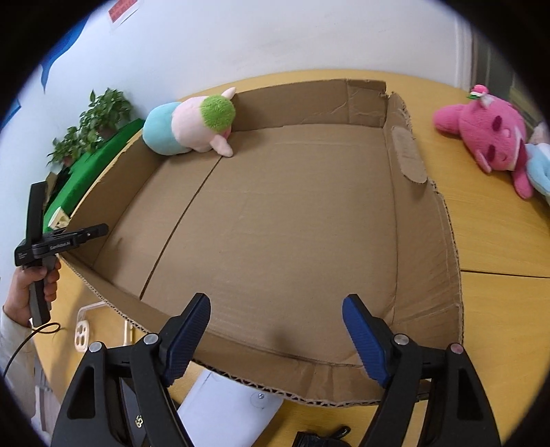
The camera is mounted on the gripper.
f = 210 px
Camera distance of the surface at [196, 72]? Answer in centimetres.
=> It's about 72.8 cm away.
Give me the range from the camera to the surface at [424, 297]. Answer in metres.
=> About 0.104 m from the camera.
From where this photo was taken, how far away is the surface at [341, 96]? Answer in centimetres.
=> Approximately 26.8 cm.
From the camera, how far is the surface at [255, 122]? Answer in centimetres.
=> I'd estimate 34.6 cm.
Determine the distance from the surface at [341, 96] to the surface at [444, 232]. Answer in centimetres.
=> Somewhere around 27.7 cm.
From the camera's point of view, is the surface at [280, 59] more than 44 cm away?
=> yes
